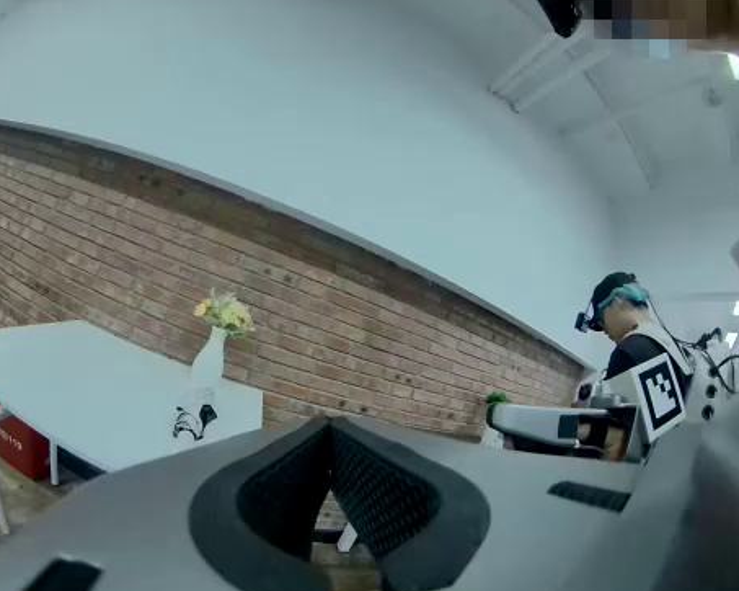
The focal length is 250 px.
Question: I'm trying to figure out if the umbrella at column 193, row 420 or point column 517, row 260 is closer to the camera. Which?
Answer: The nearer one is the umbrella at column 193, row 420.

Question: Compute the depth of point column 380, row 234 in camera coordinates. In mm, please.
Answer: 914 millimetres.

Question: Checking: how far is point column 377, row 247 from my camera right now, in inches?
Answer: 36.7 inches or so.

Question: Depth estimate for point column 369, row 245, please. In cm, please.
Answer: Roughly 93.3 centimetres from the viewpoint.

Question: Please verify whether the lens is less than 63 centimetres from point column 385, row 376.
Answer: no

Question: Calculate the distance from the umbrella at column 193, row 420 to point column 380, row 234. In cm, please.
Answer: ~82.0 centimetres

